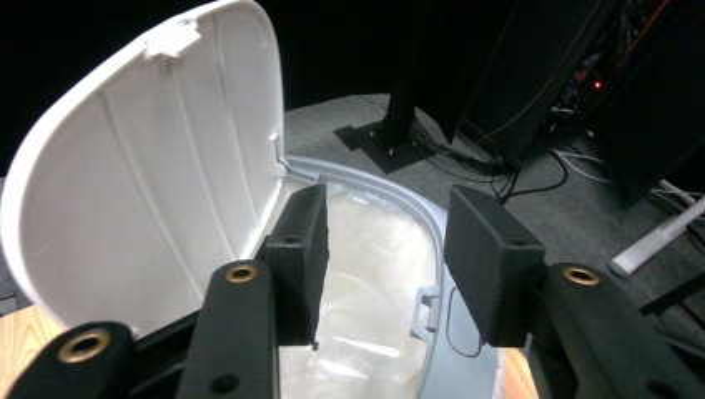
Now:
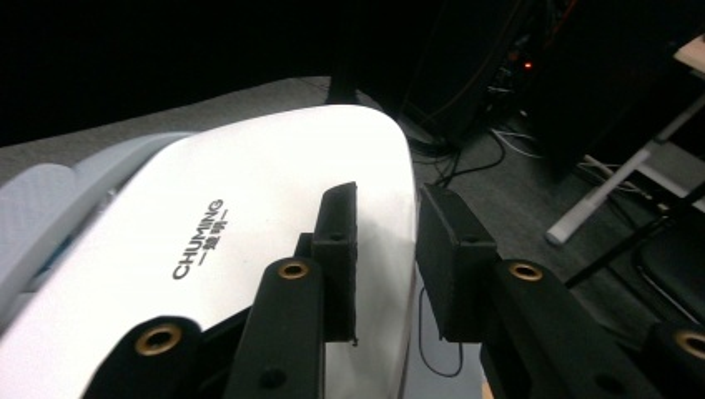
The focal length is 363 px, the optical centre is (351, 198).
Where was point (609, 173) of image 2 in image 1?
[690, 202]
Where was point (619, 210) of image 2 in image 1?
[700, 243]
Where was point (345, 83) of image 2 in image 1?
[403, 103]
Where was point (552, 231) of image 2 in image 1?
[618, 261]
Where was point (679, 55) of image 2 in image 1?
out of view
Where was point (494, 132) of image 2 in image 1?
[557, 153]
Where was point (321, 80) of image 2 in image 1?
[381, 97]
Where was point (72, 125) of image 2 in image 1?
hidden
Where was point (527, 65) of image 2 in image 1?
[597, 85]
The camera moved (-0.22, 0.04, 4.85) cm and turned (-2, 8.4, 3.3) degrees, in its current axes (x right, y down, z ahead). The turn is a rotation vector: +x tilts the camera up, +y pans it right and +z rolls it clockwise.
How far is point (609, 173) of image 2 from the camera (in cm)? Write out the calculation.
Match in image 1: (690, 202)
Lens distortion: small
With the camera's turn undone = (690, 202) rotated by (2, -8.4, -3.3) degrees = (601, 174)
Disparity in x = 601 - 609 = -8 px, too small to triangulate
Depth: about 171.0 cm
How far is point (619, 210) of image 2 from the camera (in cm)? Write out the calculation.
Match in image 1: (700, 243)
Lens distortion: small
With the camera's turn undone = (700, 243) rotated by (2, -8.4, -3.3) degrees = (610, 209)
Disparity in x = 610 - 619 = -9 px, too small to triangulate
Depth: about 161.9 cm
